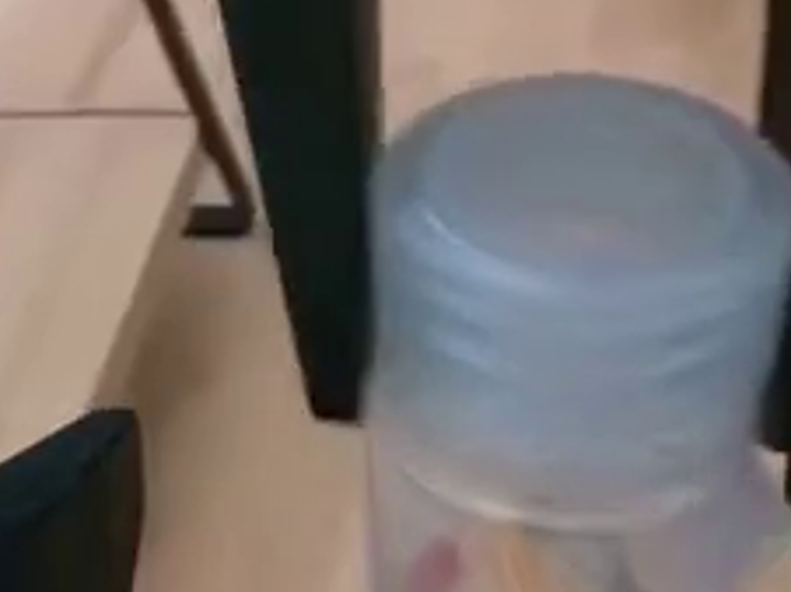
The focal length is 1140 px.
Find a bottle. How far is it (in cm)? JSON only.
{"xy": [586, 204], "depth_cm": 8.1}
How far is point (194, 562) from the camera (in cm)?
28.6
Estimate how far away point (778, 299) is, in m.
0.081
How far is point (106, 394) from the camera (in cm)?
27.6
